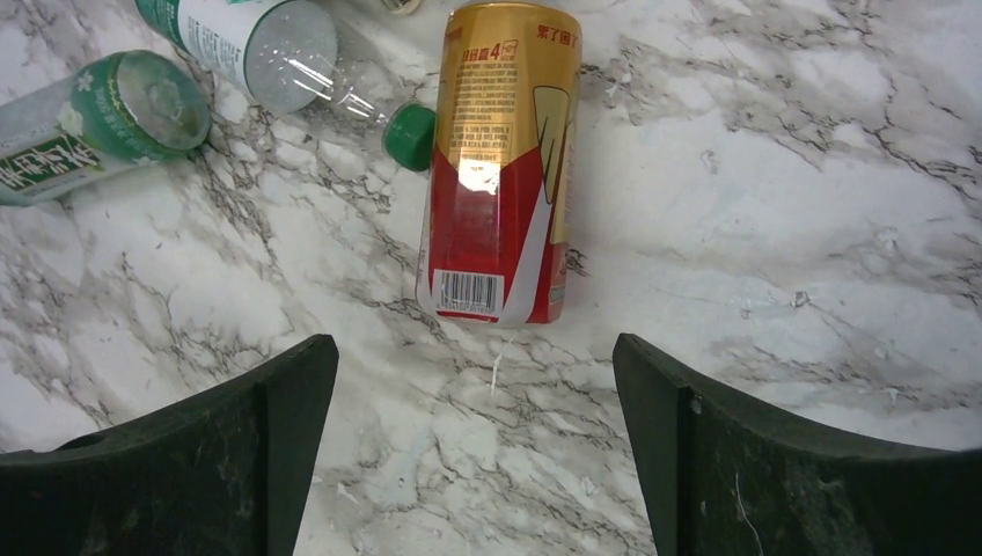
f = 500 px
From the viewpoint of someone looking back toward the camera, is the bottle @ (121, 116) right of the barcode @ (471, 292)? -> yes
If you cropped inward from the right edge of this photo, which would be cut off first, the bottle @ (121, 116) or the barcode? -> the barcode
